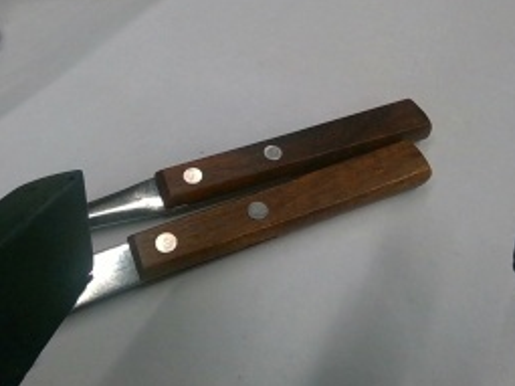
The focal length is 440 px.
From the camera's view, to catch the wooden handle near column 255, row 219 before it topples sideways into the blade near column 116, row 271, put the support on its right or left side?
left

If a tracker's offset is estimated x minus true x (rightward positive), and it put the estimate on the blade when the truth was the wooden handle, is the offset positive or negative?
negative

